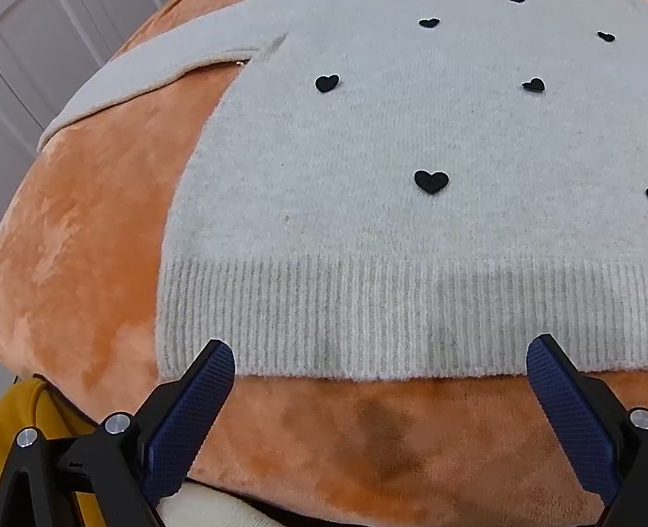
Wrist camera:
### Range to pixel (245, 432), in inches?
7.1 inches.

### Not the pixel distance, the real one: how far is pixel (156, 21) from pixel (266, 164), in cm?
49.0 centimetres.

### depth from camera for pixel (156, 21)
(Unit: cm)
49.5 centimetres.

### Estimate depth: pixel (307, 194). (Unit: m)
0.225 metres.

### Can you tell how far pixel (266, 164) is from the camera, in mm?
247 millimetres.

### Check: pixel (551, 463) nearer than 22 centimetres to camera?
Yes.

